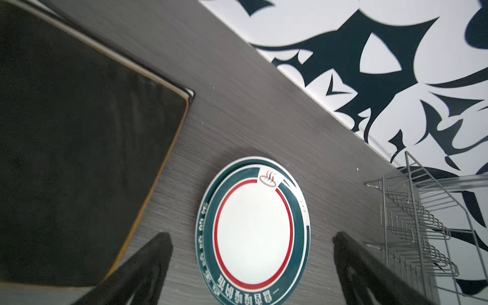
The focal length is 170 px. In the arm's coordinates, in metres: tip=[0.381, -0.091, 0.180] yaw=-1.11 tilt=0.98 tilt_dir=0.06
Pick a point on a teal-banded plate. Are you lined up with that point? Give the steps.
Teal-banded plate: pixel (253, 220)
Where the gripper would land, going straight down: (184, 233)
Gap right in the picture ≈ 0.104 m
Gap up in the picture ≈ 0.016 m
Picture right, in the arm's axes = (cos(yaw), sin(yaw)) = (cos(-1.11), sin(-1.11)) = (0.445, -0.896)
Picture up, in the arm's axes = (-sin(yaw), cos(yaw)) = (0.896, 0.445)
Move = gap right * picture right + gap up * picture up = 0.104 * (0.445, -0.896) + 0.016 * (0.896, 0.445) = (0.061, -0.086) m
Goal = tip + move = (0.381, -0.091) + (0.061, -0.086) = (0.442, -0.177) m
Length of the move = sqrt(0.061^2 + (-0.086)^2) = 0.105 m
Lined up (within 0.02 m)? 0.105 >= 0.02, so no
